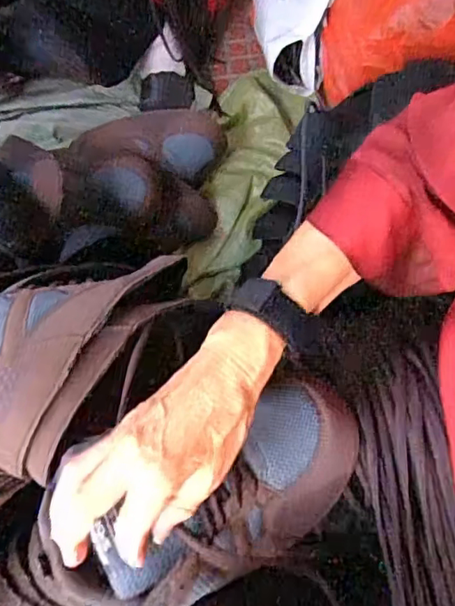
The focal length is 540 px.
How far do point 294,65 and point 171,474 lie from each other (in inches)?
28.13

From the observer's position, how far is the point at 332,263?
0.33 meters

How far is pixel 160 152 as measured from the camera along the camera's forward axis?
2.437 feet

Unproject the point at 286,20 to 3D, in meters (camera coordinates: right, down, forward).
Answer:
(0.094, -0.454, 0.808)

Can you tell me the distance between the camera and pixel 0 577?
448mm

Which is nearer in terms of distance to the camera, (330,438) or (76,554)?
(76,554)

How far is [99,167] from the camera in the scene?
0.70 m

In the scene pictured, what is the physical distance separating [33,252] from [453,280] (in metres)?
0.39

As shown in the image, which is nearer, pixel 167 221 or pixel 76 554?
pixel 76 554

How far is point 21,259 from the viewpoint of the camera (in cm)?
53.5

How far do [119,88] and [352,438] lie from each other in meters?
0.72

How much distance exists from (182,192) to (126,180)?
8.4cm

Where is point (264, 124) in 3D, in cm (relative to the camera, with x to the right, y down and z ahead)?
(5.8, -28.7, 82.7)

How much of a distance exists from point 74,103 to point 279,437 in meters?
0.72

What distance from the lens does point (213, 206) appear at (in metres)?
0.80

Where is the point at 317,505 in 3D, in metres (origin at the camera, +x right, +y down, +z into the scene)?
(0.061, 0.132, 0.378)

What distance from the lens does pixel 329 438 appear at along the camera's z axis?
37.6 centimetres

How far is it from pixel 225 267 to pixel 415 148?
478 millimetres

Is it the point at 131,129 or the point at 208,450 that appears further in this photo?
the point at 131,129

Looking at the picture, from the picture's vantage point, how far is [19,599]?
0.45m

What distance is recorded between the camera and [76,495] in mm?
320

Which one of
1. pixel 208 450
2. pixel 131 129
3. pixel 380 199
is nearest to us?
pixel 208 450

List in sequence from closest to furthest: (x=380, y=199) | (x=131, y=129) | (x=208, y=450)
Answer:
1. (x=208, y=450)
2. (x=380, y=199)
3. (x=131, y=129)
